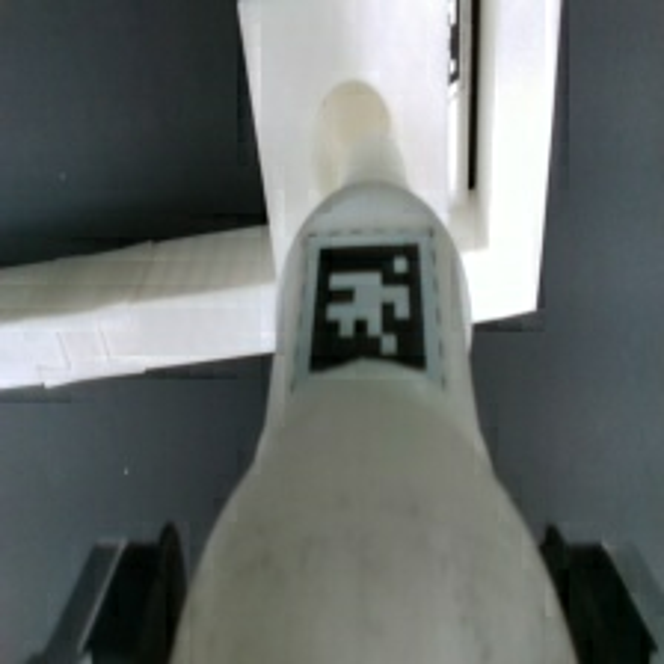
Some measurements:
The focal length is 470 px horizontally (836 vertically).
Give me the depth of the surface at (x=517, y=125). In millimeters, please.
168
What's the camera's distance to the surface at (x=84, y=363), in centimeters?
21.4
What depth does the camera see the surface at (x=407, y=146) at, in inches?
5.4
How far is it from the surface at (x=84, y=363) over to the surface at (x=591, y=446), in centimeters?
25.6
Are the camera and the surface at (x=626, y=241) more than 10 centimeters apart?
yes
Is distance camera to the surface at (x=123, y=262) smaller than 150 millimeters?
no
